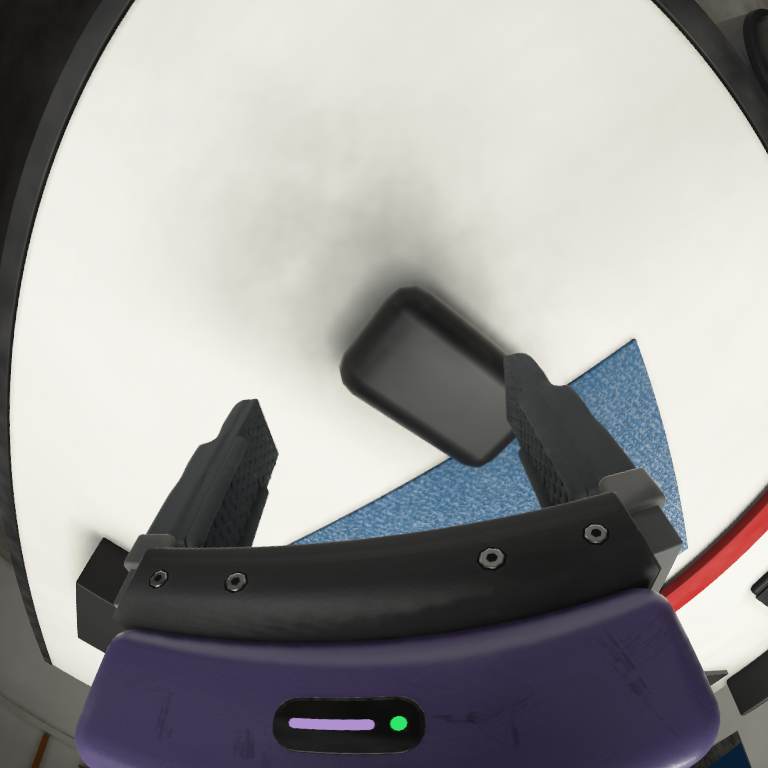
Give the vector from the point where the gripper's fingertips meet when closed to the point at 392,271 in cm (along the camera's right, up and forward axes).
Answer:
(0.4, 6.6, 4.0)

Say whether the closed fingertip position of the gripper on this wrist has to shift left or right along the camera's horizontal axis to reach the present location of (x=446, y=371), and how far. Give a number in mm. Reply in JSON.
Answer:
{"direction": "right", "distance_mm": 29}

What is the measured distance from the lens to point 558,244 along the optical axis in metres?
0.186

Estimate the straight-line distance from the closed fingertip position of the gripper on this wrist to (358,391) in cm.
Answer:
4.1

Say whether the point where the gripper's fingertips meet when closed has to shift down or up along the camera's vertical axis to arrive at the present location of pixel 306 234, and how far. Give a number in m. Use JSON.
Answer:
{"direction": "up", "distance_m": 0.083}

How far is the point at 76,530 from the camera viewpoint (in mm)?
294

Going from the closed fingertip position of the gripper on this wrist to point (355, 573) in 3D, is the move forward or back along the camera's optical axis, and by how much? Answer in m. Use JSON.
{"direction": "back", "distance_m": 0.094}

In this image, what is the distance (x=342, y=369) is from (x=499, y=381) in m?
0.077

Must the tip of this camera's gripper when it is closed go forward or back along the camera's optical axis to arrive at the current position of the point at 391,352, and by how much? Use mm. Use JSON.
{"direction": "forward", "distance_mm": 28}

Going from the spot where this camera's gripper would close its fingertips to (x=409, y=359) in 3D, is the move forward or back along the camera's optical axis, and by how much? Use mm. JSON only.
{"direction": "forward", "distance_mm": 29}

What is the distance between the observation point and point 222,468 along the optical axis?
0.111 metres

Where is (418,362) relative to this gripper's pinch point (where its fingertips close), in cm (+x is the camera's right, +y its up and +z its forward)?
(1.6, 1.9, 3.0)

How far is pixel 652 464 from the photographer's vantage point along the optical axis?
25.0 centimetres

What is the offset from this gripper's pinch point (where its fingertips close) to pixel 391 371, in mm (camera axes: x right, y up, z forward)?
(4, 15, 32)

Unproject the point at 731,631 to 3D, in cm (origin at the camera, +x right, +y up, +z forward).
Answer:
(72.1, -51.3, 48.2)

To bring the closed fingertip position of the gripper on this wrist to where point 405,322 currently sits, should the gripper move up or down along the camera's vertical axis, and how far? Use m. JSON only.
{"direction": "up", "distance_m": 0.037}

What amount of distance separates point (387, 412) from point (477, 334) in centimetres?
5.9

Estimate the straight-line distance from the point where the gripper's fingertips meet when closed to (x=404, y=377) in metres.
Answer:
0.037

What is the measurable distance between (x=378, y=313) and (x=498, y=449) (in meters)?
0.097

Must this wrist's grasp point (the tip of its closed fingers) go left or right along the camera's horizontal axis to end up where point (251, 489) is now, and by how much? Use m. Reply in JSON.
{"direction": "left", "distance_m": 0.045}
